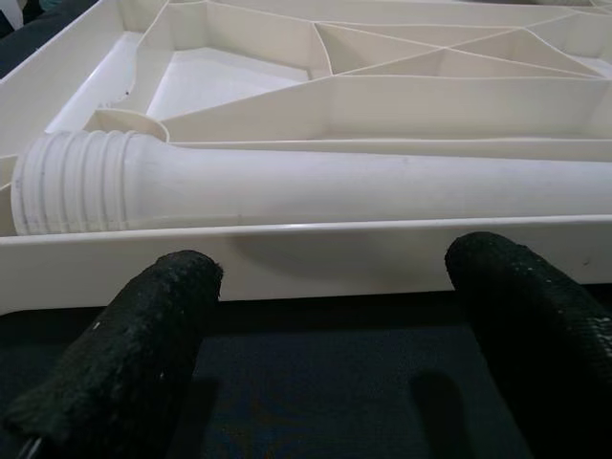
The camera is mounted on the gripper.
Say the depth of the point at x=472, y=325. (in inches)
3.6
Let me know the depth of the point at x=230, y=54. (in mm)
303
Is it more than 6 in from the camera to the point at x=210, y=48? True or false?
True
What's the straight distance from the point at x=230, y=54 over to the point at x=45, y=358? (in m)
0.253
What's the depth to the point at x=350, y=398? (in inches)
4.7
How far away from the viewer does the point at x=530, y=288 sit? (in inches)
2.8
